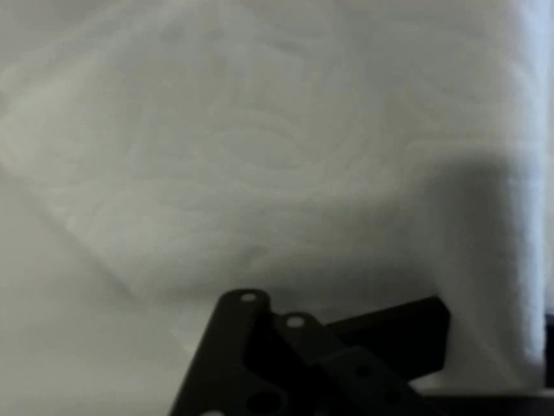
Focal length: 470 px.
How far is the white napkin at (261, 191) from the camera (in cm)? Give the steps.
True size ≈ 13.8 cm
Opposite edges: (28, 188), (543, 195)
Size in the image = sqrt((543 - 28)^2 + (195 - 188)^2) = 515 px
Distance from the camera = focal length * true size / size in the image = 470 * 13.8 / 515 = 12.6 cm
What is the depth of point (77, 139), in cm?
12.4
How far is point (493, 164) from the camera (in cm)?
11.9
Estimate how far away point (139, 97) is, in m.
0.122
